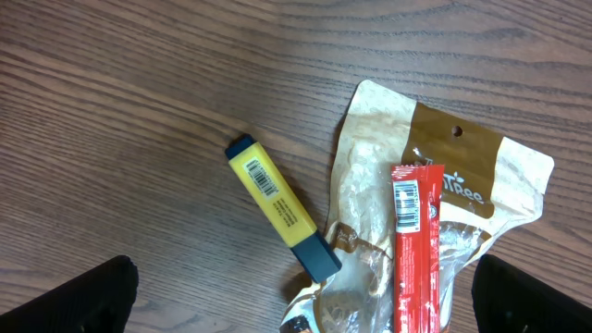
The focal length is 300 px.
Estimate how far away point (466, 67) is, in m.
0.210
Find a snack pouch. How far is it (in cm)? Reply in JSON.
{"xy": [398, 132], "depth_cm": 20.3}
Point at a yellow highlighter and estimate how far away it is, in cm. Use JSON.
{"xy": [250, 161], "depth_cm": 20.4}
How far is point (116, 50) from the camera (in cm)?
20.2
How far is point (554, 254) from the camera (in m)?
0.240
